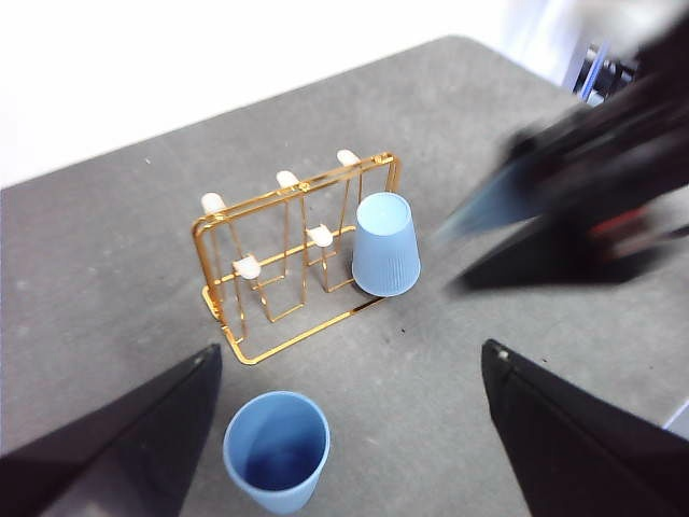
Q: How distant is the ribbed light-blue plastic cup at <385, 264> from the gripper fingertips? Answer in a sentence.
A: From the fingertips, the distance to the ribbed light-blue plastic cup at <385, 264> comes to 39.7 cm.
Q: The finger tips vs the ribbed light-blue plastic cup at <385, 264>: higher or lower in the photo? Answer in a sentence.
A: The finger tips are lower in the photo.
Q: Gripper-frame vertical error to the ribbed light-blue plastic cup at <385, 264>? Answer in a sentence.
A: In the tool frame, the vertical correction needed to align with the ribbed light-blue plastic cup at <385, 264> is 11.8 cm down.
